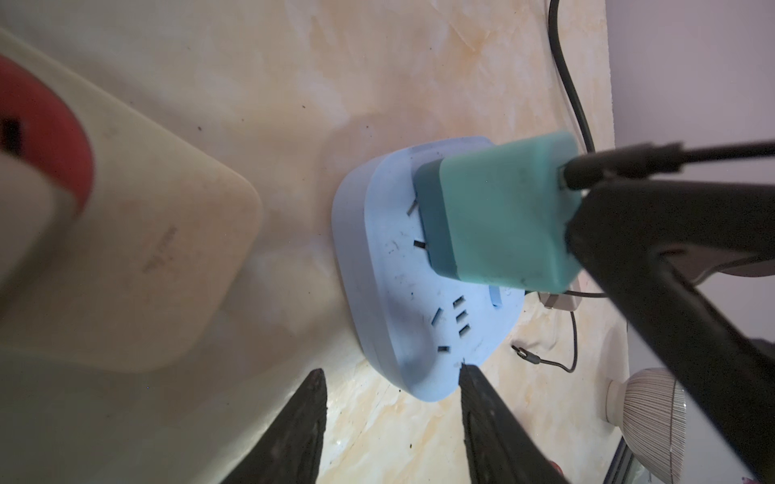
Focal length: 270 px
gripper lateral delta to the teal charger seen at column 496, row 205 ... 3.0cm to the right
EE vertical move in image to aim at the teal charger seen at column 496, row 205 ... Up
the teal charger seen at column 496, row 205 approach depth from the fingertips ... 0.9cm
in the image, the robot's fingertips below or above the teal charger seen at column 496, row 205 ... Below
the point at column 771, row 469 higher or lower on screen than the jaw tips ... Lower
